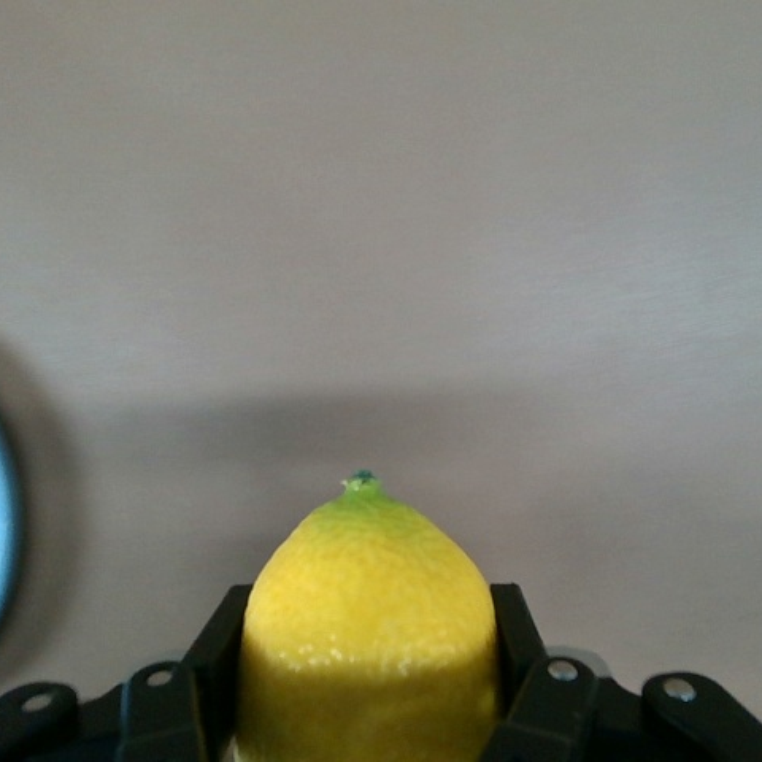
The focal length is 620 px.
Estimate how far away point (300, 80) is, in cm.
25.6
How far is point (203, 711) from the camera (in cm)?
11.3
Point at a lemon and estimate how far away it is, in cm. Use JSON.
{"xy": [369, 654], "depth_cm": 11.6}
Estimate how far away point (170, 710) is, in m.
0.101
